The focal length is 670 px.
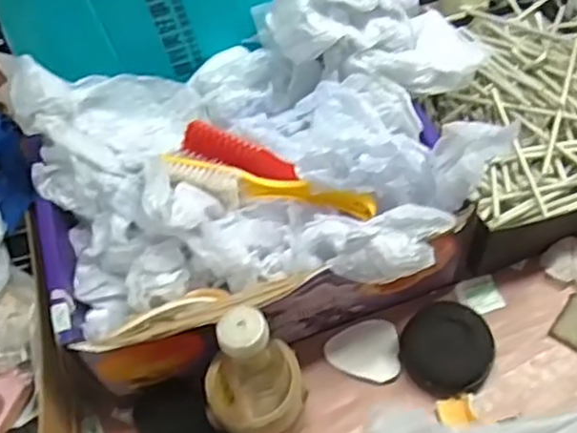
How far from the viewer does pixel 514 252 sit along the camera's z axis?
2.350ft

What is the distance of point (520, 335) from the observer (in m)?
0.700

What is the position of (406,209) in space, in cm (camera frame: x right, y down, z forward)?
(10.6, -0.6, 59.8)

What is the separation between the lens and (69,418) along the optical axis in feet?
2.108

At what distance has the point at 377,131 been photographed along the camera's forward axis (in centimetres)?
66.9

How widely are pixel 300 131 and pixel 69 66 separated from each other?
0.812ft

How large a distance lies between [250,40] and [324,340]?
332 millimetres

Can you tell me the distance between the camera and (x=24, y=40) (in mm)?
674

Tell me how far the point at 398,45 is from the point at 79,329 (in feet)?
1.366

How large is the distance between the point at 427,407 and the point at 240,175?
0.976 ft

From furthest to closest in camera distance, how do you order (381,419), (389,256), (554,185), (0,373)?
(554,185) > (0,373) > (389,256) > (381,419)

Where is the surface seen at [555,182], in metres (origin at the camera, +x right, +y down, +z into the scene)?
(0.289, -0.037, 0.713)

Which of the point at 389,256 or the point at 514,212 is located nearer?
the point at 389,256

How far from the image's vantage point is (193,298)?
619mm

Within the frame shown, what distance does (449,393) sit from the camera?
0.659 m

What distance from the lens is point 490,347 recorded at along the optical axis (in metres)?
0.664

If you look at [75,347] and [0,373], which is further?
[0,373]

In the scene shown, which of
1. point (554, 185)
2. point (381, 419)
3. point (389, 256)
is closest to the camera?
point (381, 419)

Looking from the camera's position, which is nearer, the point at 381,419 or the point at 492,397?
the point at 381,419

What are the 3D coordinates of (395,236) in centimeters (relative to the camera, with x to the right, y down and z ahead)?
(9.4, 1.7, 58.5)

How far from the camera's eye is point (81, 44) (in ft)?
2.265

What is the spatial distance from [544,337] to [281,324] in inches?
11.02

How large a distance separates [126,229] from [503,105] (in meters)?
0.424
